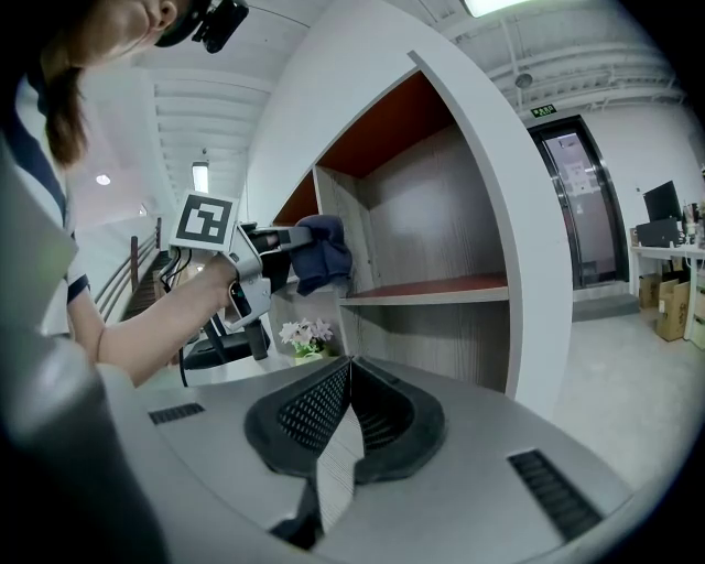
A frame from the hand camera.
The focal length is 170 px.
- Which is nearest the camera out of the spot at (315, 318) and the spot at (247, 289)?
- The spot at (247, 289).
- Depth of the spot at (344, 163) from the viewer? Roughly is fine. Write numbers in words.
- Thirty centimetres.
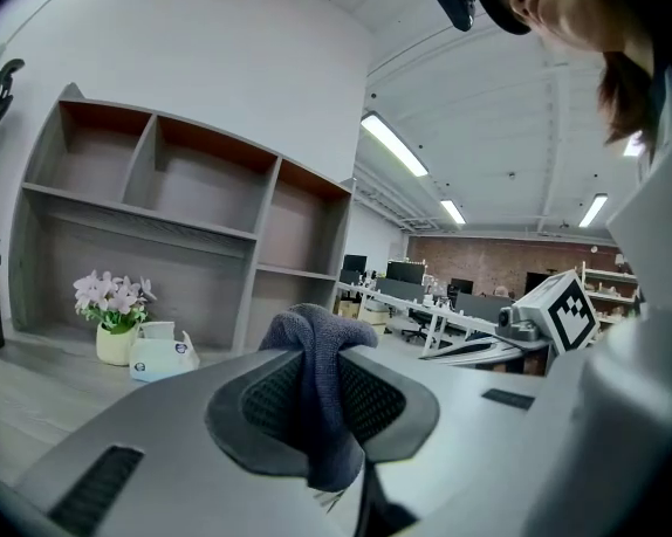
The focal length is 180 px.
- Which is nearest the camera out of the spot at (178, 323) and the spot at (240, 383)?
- The spot at (240, 383).
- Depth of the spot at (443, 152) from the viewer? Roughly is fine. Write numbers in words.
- Two hundred four centimetres.
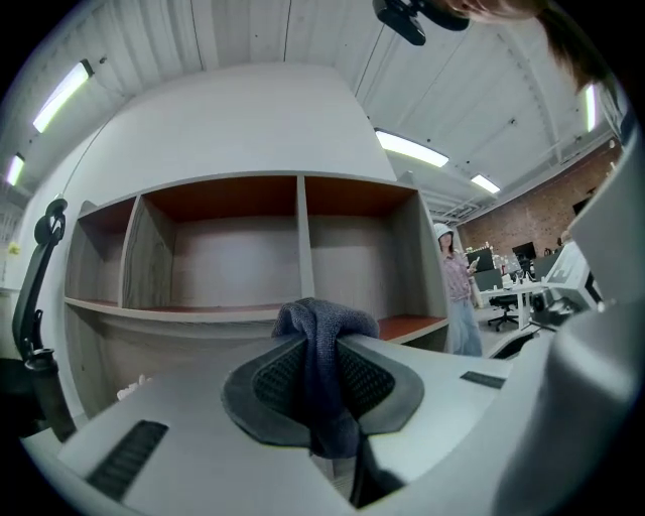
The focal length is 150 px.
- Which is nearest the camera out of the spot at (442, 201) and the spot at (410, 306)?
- The spot at (410, 306).
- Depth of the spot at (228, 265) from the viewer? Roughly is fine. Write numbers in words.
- Thirty centimetres.
